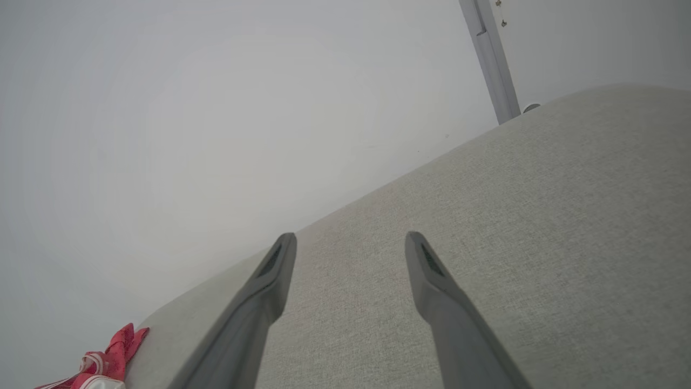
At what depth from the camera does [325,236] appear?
1.342 feet

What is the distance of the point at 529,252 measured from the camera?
0.711 feet

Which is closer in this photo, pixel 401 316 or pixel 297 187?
pixel 401 316

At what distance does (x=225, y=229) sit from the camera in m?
0.67

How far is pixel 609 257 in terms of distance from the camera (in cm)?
18.2

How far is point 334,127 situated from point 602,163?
421 mm

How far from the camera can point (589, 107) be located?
12.38 inches

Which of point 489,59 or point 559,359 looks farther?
point 489,59

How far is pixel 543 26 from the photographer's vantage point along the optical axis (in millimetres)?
489

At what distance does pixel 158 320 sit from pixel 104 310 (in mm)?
419

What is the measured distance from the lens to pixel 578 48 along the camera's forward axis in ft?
1.66

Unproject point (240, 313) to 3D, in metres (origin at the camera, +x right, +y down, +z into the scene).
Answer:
(-0.027, 0.032, 0.070)

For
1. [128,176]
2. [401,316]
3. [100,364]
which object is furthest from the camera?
[128,176]

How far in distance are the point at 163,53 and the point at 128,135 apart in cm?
19.5

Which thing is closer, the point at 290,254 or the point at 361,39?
the point at 290,254

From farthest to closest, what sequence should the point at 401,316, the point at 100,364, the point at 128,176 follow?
the point at 128,176 → the point at 100,364 → the point at 401,316

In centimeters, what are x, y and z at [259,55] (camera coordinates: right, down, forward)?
(-15.4, -25.4, 48.6)

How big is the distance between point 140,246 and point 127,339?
27.0cm

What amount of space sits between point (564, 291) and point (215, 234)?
2.267ft

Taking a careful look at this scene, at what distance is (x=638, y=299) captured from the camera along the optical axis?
0.515 feet

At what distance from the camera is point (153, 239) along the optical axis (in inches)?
26.75

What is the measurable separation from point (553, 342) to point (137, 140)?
72.4 cm

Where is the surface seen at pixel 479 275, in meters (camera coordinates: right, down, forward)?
(0.116, 0.070, 0.226)
